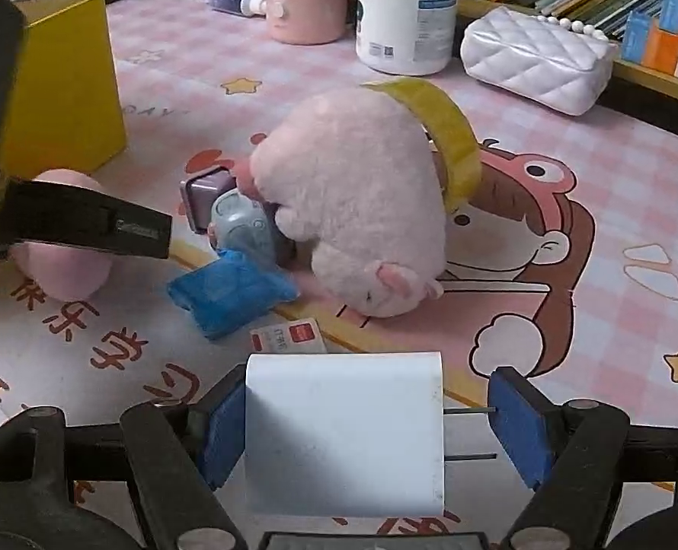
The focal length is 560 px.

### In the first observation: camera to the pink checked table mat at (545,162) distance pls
Seen from the camera, the pink checked table mat at (545,162) lies at a depth of 0.391 meters.

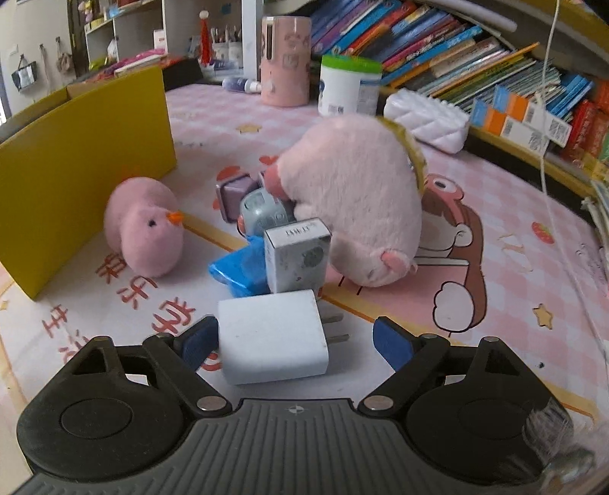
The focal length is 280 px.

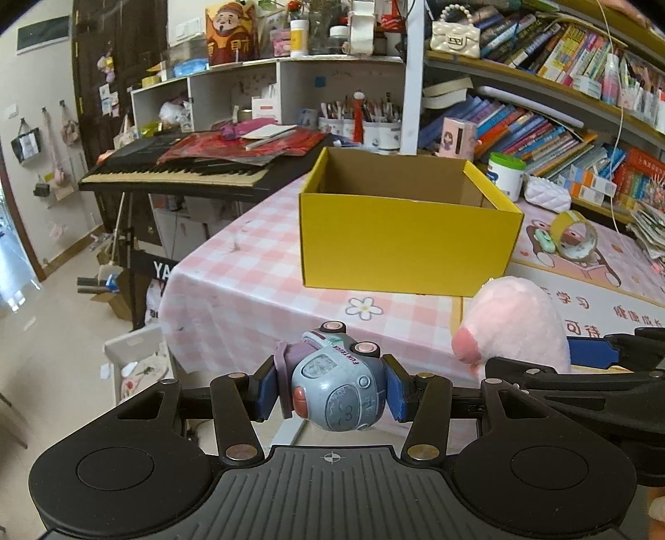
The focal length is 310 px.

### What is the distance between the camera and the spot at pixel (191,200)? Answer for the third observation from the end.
Looking through the camera, the spot at pixel (191,200) is about 0.308 meters away.

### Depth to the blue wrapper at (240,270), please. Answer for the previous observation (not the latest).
From where the picture was taken, the blue wrapper at (240,270) is about 0.164 meters away.

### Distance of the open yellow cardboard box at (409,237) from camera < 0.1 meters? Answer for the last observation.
Nope.

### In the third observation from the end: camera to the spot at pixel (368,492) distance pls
Measured from the camera, the spot at pixel (368,492) is 0.121 meters away.

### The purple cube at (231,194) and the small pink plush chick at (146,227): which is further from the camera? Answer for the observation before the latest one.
Between the purple cube at (231,194) and the small pink plush chick at (146,227), the one lying at greater depth is the purple cube.

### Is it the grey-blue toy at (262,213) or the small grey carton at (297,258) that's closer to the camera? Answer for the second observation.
For the grey-blue toy at (262,213) versus the small grey carton at (297,258), closer to the camera is the small grey carton.

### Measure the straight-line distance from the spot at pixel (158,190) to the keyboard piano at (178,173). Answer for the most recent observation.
A string stretched from the spot at pixel (158,190) to the keyboard piano at (178,173) would measure 0.076 meters.

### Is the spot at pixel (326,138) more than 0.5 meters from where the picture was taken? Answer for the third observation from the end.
Nope.

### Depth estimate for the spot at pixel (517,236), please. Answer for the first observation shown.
The range from the camera to the spot at pixel (517,236) is 0.327 meters.

